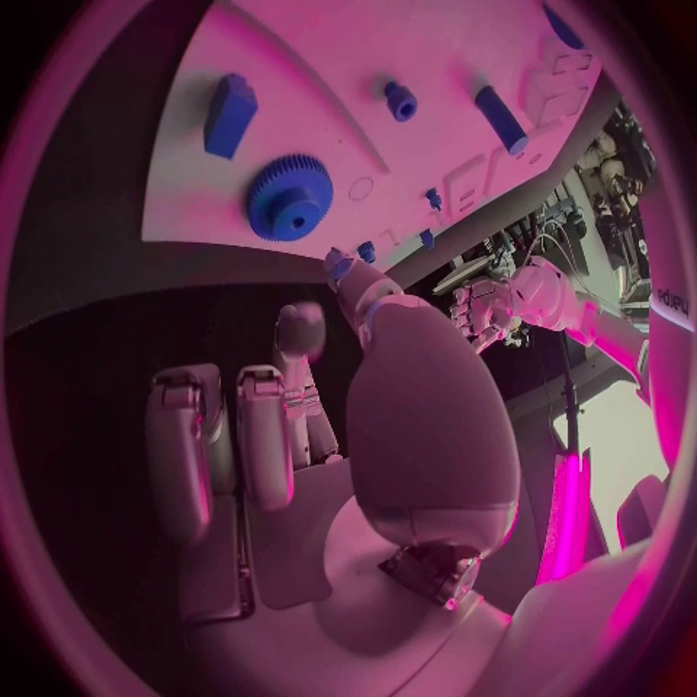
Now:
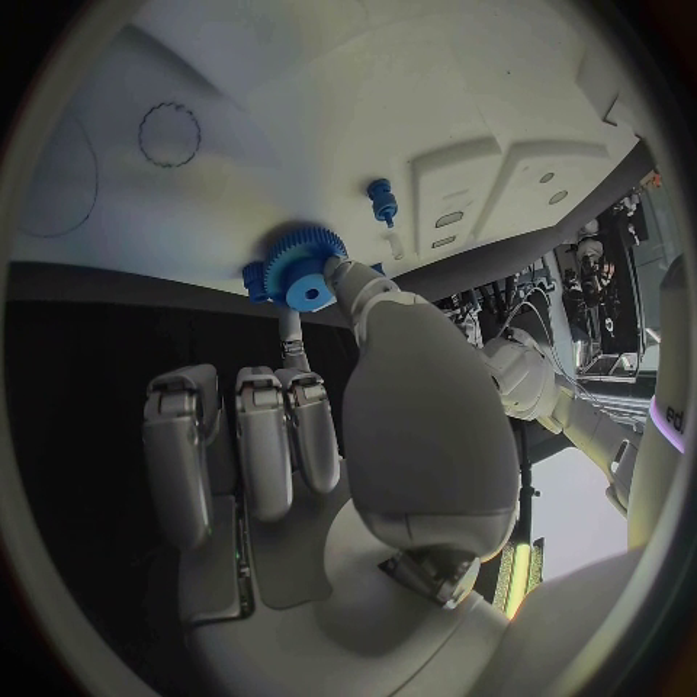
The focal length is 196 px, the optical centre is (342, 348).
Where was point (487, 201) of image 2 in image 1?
[487, 179]
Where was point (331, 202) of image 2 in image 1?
[409, 204]
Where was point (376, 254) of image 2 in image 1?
[427, 223]
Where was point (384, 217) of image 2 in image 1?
[434, 205]
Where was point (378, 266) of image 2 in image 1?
[426, 231]
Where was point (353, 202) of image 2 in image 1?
[418, 201]
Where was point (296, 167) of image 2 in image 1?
[399, 193]
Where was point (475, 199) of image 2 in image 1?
[480, 181]
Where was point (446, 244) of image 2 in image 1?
[468, 207]
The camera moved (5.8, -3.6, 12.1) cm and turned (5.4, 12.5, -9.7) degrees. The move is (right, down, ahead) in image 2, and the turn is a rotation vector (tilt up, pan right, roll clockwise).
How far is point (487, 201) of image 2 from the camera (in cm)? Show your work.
Match in image 1: (487, 179)
Lens distortion: too large to triangulate
Estimated depth ≈ 11.1 cm
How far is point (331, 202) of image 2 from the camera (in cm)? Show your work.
Match in image 1: (409, 204)
Lens distortion: too large to triangulate
Estimated depth ≈ 10.3 cm
